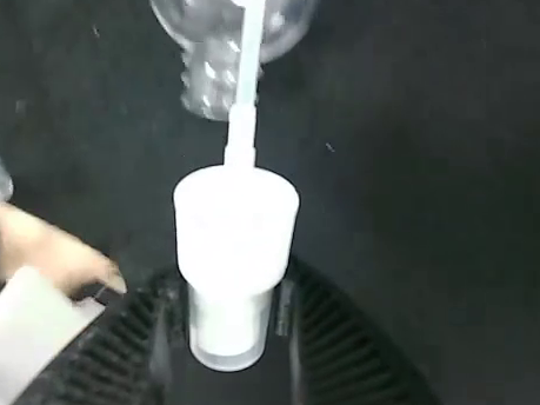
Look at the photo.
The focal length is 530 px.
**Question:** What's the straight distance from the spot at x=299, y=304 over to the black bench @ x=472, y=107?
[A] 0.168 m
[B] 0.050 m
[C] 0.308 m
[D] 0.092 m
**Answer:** [D]

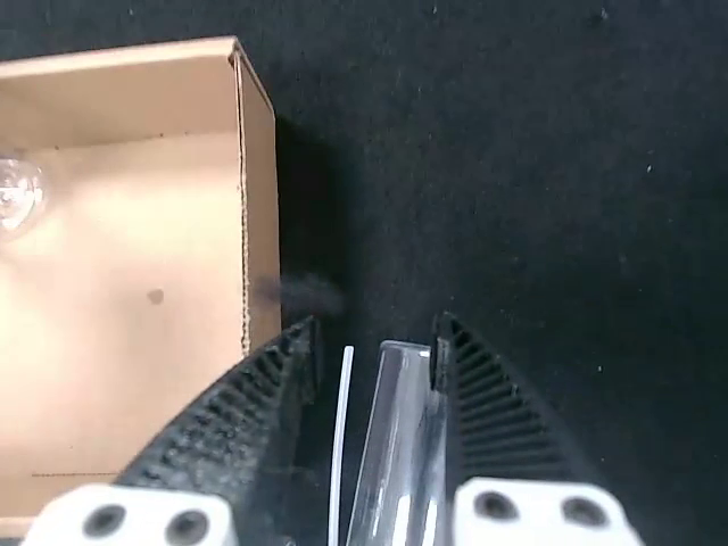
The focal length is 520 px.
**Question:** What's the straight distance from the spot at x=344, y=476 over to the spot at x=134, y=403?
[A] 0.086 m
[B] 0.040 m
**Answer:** [A]

